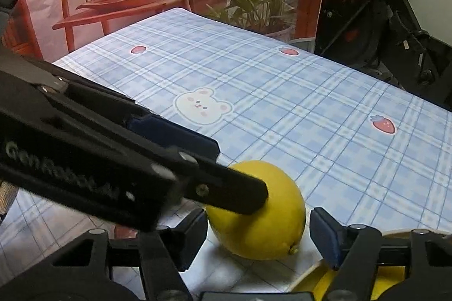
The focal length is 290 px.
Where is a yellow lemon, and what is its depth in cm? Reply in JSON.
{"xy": [266, 234], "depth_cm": 13.1}
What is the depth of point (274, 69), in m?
0.346
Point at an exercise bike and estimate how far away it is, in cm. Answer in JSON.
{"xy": [369, 30], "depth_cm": 97.7}
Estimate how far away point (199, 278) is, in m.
0.162
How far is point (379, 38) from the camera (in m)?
0.967
